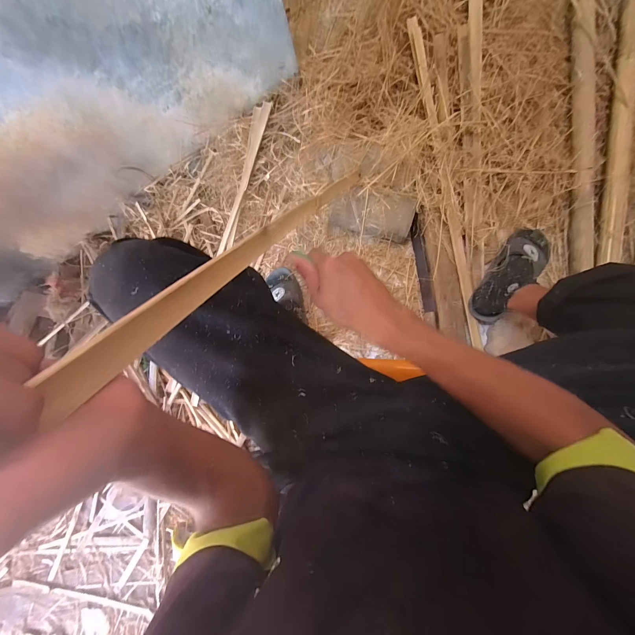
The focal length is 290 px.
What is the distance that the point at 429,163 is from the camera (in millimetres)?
687

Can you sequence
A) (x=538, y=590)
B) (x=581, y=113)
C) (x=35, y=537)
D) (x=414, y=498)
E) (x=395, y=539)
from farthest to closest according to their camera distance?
(x=35, y=537) > (x=581, y=113) > (x=414, y=498) > (x=395, y=539) > (x=538, y=590)

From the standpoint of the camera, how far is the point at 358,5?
0.813 metres

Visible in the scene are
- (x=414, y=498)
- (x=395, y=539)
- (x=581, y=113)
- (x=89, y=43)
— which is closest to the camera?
(x=395, y=539)

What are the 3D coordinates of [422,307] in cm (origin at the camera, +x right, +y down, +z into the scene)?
(26.3, -2.5, 72.6)

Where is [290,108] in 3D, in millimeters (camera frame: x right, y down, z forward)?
(-71, -558, 778)

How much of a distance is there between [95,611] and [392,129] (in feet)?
4.963

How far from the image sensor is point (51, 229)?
31.15 inches

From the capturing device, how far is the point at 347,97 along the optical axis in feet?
2.492

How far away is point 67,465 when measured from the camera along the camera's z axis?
12.6 centimetres

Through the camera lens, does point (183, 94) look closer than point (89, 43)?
No

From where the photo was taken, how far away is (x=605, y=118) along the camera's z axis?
2.286ft

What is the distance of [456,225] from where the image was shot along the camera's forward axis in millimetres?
698

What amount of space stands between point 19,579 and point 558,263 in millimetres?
1750

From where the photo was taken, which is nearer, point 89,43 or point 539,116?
point 89,43

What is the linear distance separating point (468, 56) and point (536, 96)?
7.49 inches

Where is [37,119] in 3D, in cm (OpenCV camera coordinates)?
(-54.4, -38.5, 56.5)

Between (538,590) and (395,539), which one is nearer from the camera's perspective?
(538,590)

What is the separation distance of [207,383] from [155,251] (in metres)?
0.143

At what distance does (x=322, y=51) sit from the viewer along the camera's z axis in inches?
32.40

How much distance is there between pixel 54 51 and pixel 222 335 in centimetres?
62.5

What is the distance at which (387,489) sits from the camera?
12.34 inches

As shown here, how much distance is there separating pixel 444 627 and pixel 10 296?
128.9 cm
